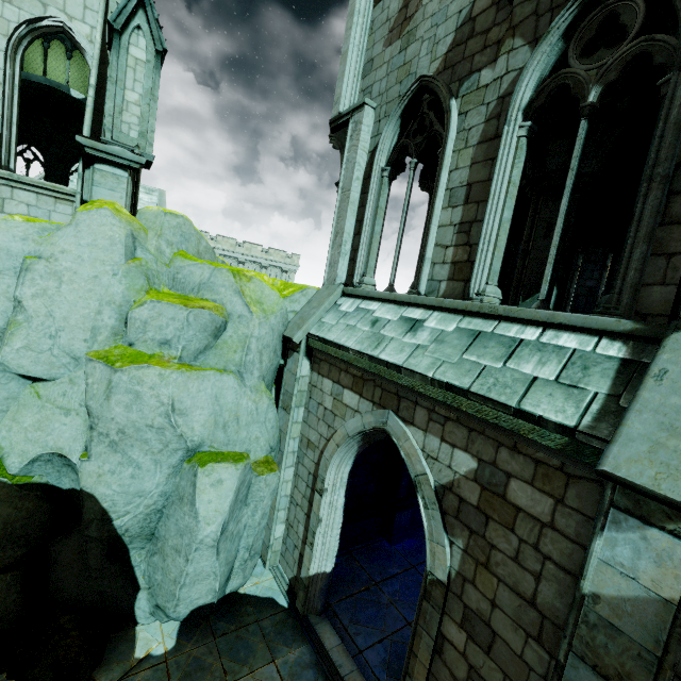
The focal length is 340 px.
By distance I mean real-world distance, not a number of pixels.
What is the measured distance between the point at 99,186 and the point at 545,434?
9.14 metres

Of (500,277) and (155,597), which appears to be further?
(500,277)

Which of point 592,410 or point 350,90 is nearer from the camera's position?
point 592,410

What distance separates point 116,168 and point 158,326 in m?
3.66

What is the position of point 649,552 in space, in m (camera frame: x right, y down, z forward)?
(2.65, 1.82, 2.92)

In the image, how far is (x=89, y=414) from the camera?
6.17 m

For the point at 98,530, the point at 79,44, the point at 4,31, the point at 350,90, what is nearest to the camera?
the point at 98,530

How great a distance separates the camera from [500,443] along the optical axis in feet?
14.4

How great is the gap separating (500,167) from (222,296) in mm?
5707

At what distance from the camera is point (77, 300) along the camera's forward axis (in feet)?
21.7

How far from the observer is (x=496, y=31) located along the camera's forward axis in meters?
5.68

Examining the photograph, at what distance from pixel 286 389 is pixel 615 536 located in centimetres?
672

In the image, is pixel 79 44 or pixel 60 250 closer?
pixel 60 250

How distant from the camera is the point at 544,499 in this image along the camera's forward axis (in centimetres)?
391

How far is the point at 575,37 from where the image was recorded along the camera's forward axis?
15.4 feet

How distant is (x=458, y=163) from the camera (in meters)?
6.11

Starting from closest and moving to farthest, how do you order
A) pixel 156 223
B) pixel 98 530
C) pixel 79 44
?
pixel 98 530, pixel 156 223, pixel 79 44

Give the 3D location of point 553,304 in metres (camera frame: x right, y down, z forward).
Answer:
(4.63, -0.77, 7.39)

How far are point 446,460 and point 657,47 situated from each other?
18.8 feet

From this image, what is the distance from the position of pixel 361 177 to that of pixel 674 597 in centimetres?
853

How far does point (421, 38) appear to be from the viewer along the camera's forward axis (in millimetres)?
7094

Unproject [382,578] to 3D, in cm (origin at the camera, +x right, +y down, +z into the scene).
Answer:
(113, 637, 912)

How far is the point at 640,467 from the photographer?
2.85 metres
